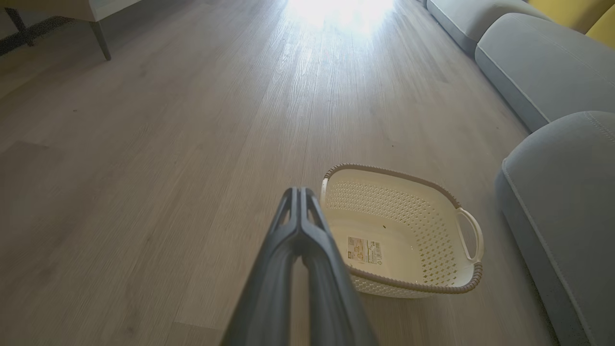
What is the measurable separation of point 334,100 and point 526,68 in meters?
0.985

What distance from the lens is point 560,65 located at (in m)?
0.923

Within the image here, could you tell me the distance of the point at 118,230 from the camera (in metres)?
0.493

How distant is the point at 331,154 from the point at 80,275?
2.136 ft

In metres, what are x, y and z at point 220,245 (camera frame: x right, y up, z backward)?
(-0.184, -0.170, -0.508)

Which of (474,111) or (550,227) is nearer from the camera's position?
(550,227)

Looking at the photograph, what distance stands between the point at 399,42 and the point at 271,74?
1.042 m

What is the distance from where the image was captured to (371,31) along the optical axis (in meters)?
1.586

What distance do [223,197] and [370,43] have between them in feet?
4.418

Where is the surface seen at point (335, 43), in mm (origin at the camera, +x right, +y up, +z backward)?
(171, 712, -1338)

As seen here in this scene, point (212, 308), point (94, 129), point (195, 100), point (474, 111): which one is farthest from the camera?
point (474, 111)

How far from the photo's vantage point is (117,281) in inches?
17.04

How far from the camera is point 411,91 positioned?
1.121 metres

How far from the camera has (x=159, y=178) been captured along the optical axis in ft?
1.941

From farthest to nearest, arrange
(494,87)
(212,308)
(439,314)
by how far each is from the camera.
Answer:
(494,87), (439,314), (212,308)

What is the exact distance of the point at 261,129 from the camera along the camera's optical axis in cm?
76.6

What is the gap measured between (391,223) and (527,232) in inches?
13.04

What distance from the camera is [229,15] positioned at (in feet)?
4.404

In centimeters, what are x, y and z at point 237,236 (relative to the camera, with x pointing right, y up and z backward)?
(-15.3, -15.6, -52.6)

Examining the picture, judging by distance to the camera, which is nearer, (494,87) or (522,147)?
(522,147)

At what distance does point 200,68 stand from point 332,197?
77.0cm

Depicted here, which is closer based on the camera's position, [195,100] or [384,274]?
[384,274]

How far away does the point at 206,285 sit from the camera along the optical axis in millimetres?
451
